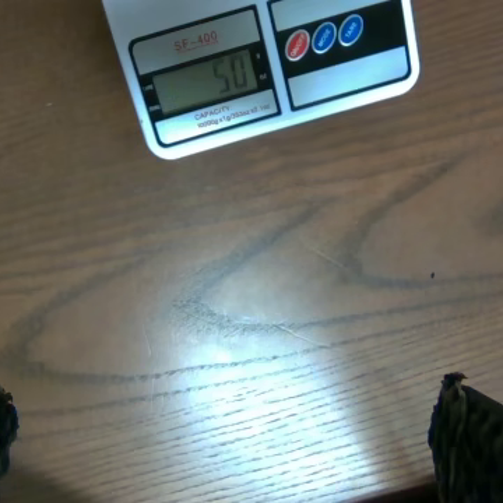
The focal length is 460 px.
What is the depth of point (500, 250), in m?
0.274
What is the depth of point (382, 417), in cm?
28.9
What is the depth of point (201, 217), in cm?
26.4
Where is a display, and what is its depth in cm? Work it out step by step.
Position in the image: (200, 84)
Edges: (159, 96), (252, 68)
Span in the image = √((252 − 159)² + (96 − 68)²) = 97 px
Actual span ≈ 5.1 cm
Depth = focal length × actual span ÷ span in the image = 460 × 5.1 ÷ 97 = 24.2 cm
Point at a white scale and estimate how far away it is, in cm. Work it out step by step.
Position in the image: (246, 67)
Edges: (126, 79), (417, 79)
Span in the image = 417 − 126 = 291 px
Actual span ≈ 15.4 cm
Depth = focal length × actual span ÷ span in the image = 460 × 15.4 ÷ 291 = 24.3 cm
